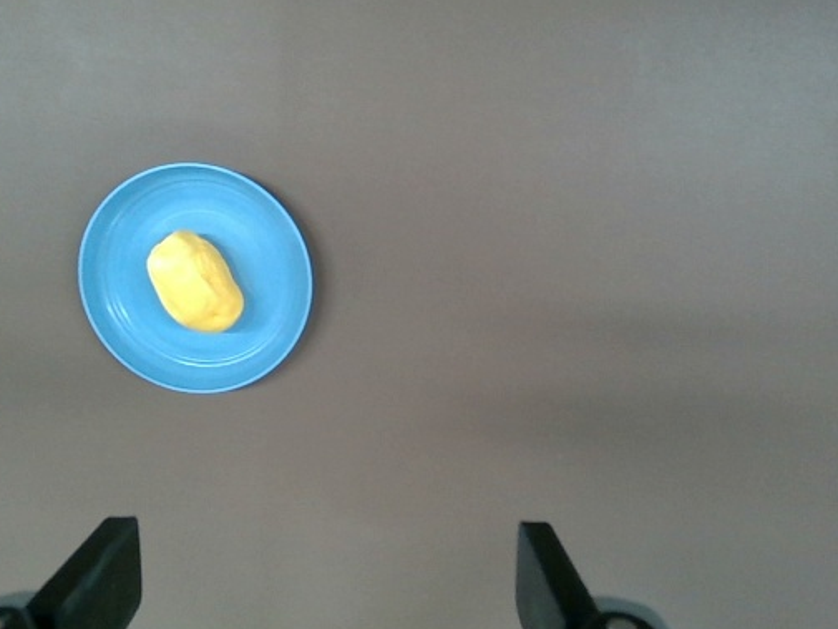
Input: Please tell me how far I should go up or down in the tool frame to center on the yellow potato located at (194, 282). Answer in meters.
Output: Up 0.033 meters
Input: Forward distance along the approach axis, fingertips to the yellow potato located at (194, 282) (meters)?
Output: ~0.359 meters
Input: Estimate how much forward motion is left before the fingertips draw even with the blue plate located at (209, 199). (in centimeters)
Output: ~39.8 centimeters
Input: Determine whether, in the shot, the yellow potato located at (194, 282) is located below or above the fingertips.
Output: Above
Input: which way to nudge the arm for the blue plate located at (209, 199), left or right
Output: Left
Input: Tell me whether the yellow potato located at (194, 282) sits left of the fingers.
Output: Yes
